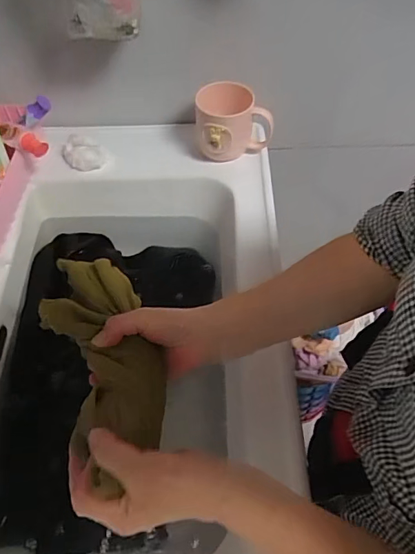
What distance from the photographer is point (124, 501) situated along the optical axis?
1.050ft

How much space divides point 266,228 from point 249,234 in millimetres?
27

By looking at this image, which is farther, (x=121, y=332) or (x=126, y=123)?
(x=126, y=123)

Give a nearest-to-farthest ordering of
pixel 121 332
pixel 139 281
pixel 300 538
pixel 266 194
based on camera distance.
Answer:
pixel 300 538 < pixel 121 332 < pixel 139 281 < pixel 266 194

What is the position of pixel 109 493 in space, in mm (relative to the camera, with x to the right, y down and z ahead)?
(-72, 159, 319)

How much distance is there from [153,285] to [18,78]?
16.17 inches

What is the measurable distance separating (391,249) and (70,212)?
50.9cm

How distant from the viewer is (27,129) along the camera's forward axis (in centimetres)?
67.1

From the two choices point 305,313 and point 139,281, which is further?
point 139,281

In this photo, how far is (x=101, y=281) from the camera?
1.449 ft

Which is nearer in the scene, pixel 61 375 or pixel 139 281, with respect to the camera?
pixel 61 375

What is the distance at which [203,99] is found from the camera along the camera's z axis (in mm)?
670

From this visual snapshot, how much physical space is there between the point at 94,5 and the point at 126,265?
0.325 meters

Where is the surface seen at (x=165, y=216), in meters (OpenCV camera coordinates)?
(-0.071, -0.095, 0.740)

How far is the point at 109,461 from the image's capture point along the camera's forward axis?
0.323 m

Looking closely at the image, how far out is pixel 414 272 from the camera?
1.012 feet

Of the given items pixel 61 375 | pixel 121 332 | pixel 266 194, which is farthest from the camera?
pixel 266 194

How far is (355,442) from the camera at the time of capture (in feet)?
1.220

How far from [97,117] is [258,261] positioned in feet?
1.193

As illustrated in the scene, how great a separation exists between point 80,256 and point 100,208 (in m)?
0.093

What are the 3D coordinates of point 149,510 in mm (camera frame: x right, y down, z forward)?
(-43, 172, 321)

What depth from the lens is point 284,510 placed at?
0.315m

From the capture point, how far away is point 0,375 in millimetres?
554
